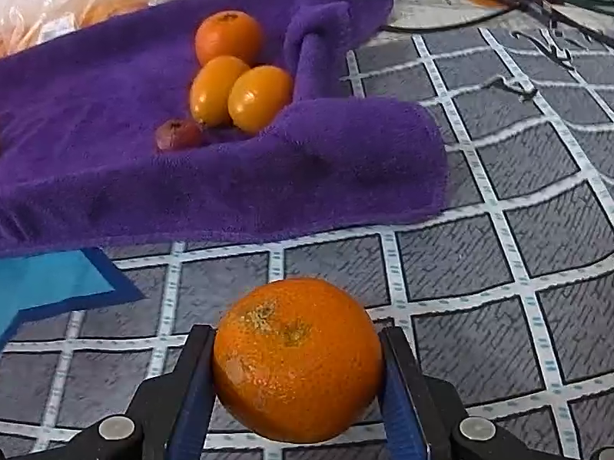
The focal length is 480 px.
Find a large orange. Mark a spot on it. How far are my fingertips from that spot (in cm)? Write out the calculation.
Where the fingertips would meet: at (300, 349), depth: about 12.9 cm
Large orange: at (297, 349), depth: about 9.8 cm
Ahead = object depth - fingertip depth = 9.8 - 12.9 = -3.1 cm
Right of the fingertips: about -0.1 cm
Down from the fingertips: about -0.9 cm
Total distance = sqrt(ahead^2 + right^2 + down^2) = sqrt((-3.1)^2 + (-0.1)^2 + (-0.9)^2) = 3.2 cm
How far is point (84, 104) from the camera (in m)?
0.304
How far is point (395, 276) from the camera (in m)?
0.162
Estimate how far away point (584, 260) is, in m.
0.141
